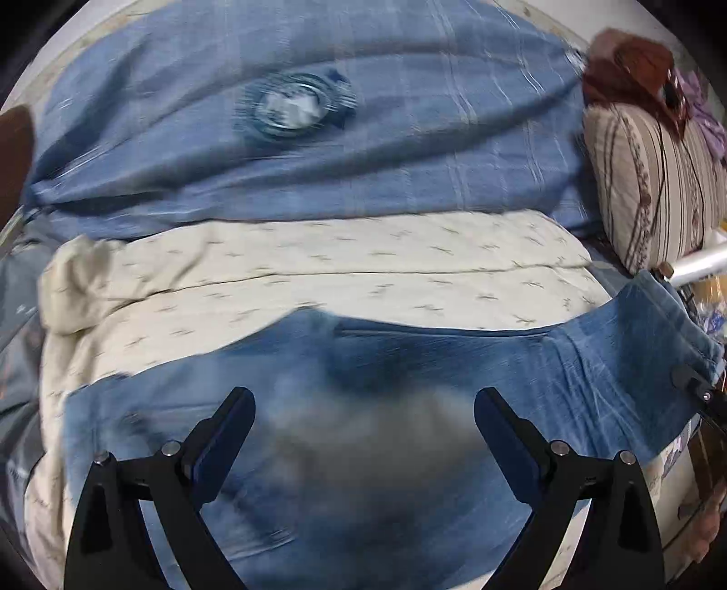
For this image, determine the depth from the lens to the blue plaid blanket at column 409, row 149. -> About 331 mm
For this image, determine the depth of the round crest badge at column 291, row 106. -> About 280 mm
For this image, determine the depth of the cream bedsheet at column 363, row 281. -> About 298 mm
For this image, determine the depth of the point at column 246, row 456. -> About 162 mm
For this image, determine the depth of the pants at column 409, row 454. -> About 173 mm
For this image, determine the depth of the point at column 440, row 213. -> About 370 mm
